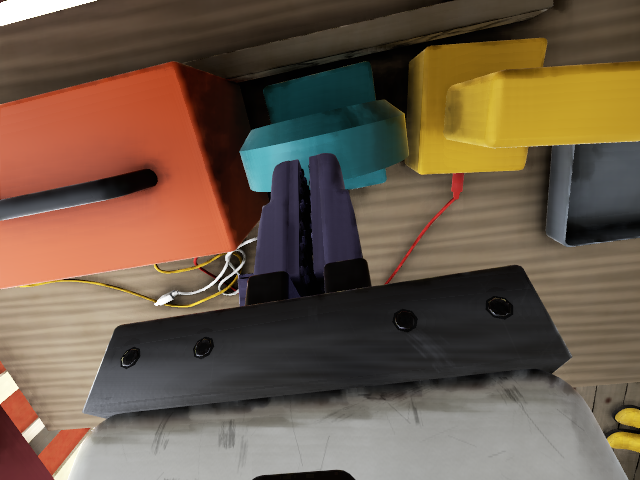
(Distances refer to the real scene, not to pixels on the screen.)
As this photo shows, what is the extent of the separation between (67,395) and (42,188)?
1.744 ft

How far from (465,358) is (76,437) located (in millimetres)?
3375

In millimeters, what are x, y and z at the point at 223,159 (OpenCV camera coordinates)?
(-90, -75, 291)

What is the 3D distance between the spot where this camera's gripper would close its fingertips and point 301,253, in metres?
0.046

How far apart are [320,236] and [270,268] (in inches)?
0.66

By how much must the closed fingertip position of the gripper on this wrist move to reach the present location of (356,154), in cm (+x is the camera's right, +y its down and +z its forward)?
(2.4, -3.1, 5.4)

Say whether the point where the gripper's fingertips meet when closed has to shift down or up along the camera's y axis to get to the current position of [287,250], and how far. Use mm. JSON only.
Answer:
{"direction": "down", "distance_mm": 22}

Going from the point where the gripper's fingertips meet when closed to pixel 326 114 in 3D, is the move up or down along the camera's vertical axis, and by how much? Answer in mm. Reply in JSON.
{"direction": "up", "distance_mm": 55}

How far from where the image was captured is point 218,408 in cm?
6.0

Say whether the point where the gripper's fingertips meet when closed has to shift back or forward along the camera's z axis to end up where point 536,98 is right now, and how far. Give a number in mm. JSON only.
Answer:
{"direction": "forward", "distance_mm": 33}

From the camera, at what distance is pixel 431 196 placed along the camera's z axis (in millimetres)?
419

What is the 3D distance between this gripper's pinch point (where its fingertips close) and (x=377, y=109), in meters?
0.095

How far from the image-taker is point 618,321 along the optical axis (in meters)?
0.471

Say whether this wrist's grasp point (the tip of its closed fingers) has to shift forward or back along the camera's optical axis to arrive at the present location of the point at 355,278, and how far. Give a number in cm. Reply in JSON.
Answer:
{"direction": "back", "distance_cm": 5.4}

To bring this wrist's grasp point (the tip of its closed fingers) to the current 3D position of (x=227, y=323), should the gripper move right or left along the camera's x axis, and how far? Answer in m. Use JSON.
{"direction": "left", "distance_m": 0.019}

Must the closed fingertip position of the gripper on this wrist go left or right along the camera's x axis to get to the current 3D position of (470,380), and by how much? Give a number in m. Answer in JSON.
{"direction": "right", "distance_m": 0.028}

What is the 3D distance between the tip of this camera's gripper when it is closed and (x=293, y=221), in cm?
3.7

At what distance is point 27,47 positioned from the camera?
0.383 meters

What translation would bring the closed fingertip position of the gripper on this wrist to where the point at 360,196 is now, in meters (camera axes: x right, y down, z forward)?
(0.058, -0.040, 0.295)

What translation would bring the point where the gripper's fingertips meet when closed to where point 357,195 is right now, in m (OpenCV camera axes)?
(0.053, -0.042, 0.295)
